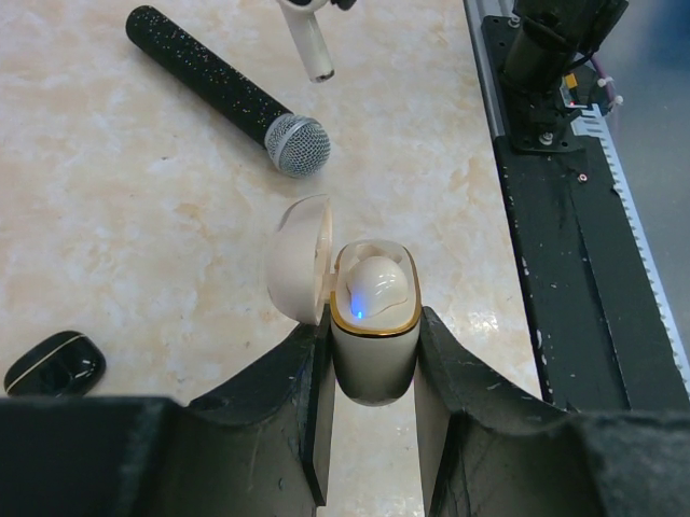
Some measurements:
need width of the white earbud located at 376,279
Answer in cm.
About 1.4 cm across.
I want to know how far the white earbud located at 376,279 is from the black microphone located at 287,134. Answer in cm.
Looks like 28.8 cm.
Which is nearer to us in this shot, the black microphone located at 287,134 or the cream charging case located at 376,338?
The cream charging case, I think.
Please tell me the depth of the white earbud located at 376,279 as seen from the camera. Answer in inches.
Somewhere near 4.3 in.
